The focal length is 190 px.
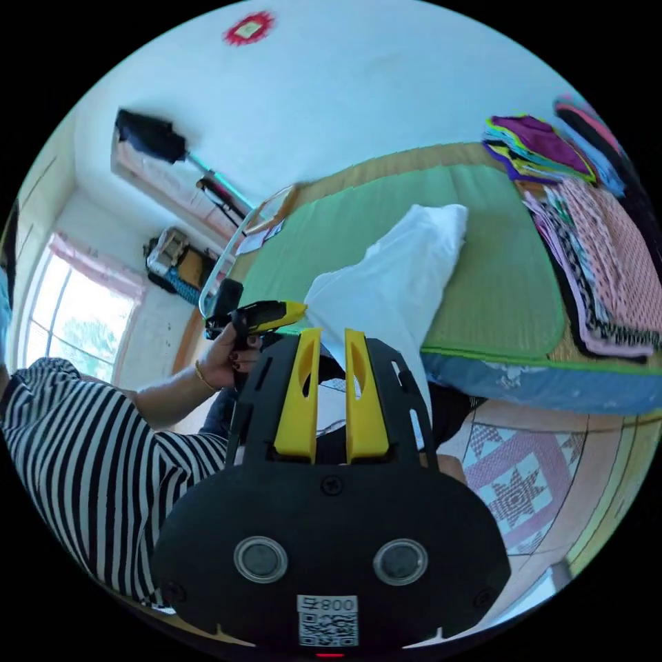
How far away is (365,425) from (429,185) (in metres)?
0.874

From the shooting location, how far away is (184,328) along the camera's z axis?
9.334 ft

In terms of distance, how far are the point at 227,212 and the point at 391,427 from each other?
6.555 feet

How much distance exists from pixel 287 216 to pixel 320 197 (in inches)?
9.96

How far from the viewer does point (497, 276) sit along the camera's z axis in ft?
1.180

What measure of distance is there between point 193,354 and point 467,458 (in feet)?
12.069

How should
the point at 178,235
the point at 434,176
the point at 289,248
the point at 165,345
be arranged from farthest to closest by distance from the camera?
the point at 165,345, the point at 178,235, the point at 289,248, the point at 434,176

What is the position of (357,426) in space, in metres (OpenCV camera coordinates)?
(0.009, 0.033, 0.067)

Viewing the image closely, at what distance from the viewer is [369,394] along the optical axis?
0.078m

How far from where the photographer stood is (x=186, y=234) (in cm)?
192.3

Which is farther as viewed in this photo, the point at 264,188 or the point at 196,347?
the point at 196,347

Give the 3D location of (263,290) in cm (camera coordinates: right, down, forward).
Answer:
(-33.3, -21.8, 87.1)

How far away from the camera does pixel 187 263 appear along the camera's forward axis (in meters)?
2.141

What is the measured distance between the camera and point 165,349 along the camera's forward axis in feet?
8.556

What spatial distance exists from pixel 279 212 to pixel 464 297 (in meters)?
1.128

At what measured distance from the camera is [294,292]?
2.424 ft

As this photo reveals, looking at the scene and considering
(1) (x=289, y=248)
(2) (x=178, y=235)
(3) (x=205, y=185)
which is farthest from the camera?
(2) (x=178, y=235)

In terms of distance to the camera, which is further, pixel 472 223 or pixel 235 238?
pixel 235 238

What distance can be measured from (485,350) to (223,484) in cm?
45.9

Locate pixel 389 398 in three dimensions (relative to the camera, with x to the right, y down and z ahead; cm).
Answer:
(2.3, 2.5, 7.5)

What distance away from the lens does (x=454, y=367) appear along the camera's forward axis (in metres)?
0.394

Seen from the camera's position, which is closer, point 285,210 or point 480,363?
point 480,363

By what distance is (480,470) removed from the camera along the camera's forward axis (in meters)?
0.633
